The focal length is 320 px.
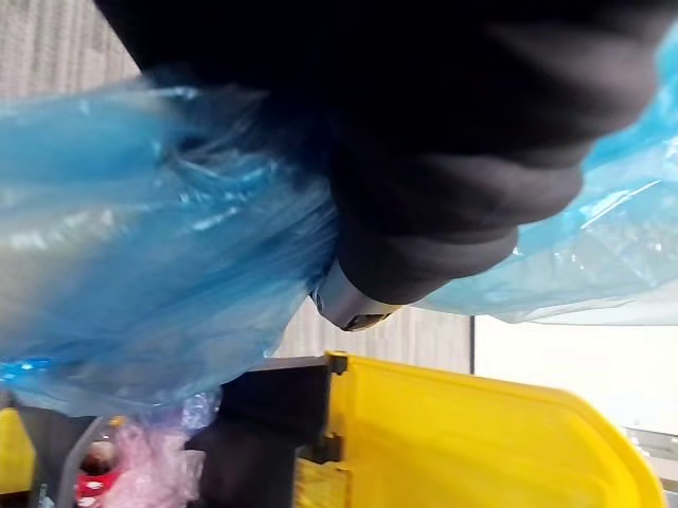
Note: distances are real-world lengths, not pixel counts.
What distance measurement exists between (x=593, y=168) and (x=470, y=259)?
8.6 cm

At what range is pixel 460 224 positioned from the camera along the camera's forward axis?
6.7 centimetres

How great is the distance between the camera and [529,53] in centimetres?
4.3

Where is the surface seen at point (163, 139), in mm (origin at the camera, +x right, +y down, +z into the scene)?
(-42, -29, 75)

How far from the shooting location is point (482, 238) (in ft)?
0.24

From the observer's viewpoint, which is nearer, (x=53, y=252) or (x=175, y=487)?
(x=53, y=252)

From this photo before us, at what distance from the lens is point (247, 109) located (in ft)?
0.24

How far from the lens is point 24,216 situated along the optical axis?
7.3 cm

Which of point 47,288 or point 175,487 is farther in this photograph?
point 175,487

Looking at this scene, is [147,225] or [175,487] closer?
[147,225]

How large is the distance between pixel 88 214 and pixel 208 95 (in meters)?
0.04

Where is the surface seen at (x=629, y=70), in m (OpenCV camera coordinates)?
(0.039, -0.027, 0.044)

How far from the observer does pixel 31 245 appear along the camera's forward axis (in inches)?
2.94

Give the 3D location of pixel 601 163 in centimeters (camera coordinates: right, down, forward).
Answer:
(9.6, -3.8, 12.0)

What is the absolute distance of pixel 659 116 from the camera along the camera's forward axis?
0.423 ft

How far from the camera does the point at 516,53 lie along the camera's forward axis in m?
0.04

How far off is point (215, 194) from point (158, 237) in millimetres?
19

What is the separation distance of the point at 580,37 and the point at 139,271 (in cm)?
10.1

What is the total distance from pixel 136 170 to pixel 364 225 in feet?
0.18

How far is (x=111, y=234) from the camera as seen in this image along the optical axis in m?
0.08

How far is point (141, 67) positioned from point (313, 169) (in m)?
0.05
